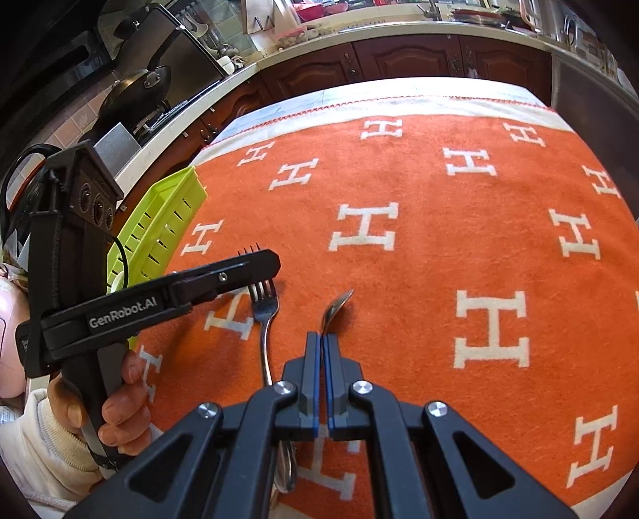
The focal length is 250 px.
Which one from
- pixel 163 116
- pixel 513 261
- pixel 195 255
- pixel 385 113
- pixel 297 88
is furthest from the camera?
pixel 297 88

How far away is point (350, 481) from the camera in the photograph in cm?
8.9

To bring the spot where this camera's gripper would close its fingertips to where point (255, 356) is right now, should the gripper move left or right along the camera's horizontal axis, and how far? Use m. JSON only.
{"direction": "left", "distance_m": 0.042}

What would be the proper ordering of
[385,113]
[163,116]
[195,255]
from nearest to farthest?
[195,255] → [385,113] → [163,116]

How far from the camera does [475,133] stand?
0.615 ft

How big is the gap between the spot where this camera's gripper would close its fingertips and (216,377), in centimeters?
8.3

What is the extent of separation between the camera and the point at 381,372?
0.385 feet

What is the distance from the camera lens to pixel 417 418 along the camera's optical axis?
0.066m

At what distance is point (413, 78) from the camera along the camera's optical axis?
12.60 inches

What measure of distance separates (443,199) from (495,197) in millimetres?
45

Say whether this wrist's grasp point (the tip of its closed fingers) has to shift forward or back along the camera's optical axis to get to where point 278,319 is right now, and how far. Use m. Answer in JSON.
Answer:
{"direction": "forward", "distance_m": 0.026}

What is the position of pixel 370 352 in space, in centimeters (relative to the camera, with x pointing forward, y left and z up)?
(12.5, -2.7, -4.2)

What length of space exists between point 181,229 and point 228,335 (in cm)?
16.8

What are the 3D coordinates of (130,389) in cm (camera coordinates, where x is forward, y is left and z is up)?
(10.4, 11.7, -7.1)

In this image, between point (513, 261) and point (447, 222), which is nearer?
point (513, 261)

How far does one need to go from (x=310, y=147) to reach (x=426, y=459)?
0.292m

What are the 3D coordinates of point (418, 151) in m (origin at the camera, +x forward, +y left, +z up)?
(0.196, -0.092, 0.117)

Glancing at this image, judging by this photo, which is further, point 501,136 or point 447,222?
point 501,136

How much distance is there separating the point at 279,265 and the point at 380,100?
30.2 centimetres

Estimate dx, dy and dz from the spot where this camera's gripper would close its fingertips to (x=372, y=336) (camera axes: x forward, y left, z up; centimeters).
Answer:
(0.0, -2.8, 0.3)

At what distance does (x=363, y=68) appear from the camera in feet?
1.948

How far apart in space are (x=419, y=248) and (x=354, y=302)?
0.178 feet

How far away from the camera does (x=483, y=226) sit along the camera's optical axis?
13.7 centimetres

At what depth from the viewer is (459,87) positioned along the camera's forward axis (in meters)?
0.263

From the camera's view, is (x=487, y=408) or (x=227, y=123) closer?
(x=487, y=408)

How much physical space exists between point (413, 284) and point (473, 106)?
28.1 cm

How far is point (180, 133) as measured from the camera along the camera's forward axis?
423 mm
